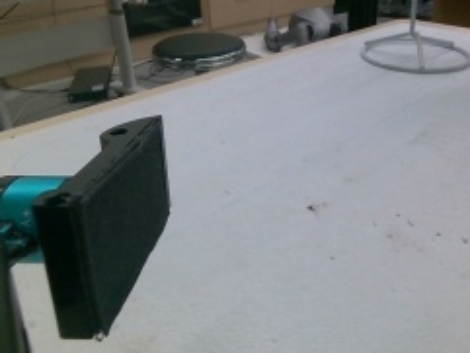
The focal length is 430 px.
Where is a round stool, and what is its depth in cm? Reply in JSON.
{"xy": [201, 51], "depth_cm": 141.0}
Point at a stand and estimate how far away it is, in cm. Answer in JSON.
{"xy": [451, 59], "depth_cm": 53.1}
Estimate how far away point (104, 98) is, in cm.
215.8
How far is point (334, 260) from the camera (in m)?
0.221
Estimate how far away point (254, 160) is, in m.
0.314
